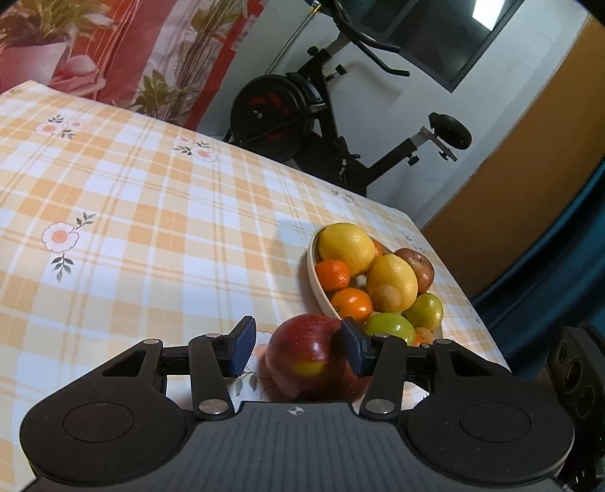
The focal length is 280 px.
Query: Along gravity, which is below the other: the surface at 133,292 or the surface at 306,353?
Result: surface at 133,292
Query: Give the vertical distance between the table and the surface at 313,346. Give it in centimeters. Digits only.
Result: 6.0
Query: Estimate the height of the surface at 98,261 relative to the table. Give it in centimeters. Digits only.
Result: 0.0
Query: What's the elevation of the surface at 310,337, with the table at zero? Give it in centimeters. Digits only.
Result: 6.1
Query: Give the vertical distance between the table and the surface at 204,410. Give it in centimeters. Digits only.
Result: 9.6
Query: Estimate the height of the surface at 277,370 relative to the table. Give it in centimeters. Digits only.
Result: 3.8
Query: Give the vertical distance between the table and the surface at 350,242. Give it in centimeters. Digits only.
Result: 4.9
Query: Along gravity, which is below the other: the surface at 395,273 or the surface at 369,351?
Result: surface at 395,273
